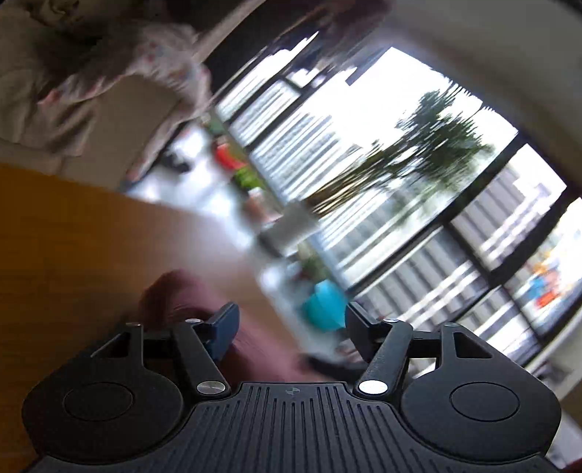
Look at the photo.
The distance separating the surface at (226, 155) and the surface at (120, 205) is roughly 2.517 m.
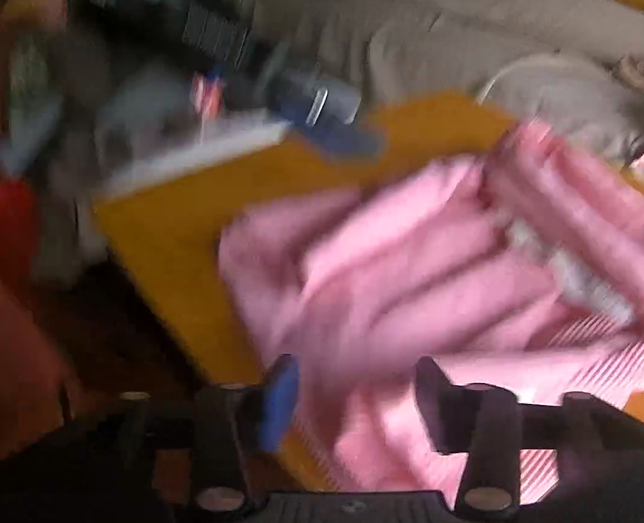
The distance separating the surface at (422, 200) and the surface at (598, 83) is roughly 1.114 m.
